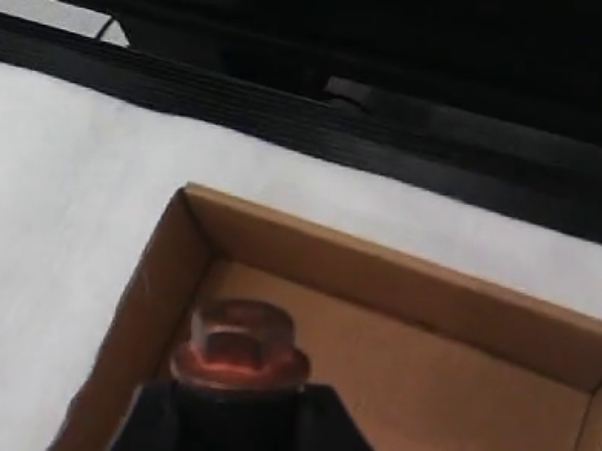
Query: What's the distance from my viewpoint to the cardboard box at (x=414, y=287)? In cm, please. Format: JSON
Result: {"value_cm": 23.0}
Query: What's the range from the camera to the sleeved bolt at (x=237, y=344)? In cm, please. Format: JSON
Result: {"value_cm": 10.4}
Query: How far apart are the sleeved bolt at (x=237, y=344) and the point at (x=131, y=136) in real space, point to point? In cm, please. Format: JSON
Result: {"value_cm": 21.8}
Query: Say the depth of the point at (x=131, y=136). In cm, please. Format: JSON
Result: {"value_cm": 30.6}
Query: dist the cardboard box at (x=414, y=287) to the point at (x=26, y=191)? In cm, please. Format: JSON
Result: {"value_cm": 16.8}
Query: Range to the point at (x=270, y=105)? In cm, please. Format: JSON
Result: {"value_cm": 30.4}
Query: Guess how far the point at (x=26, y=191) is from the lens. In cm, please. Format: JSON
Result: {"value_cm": 30.2}
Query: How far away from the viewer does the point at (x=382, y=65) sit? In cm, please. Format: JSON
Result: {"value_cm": 31.5}
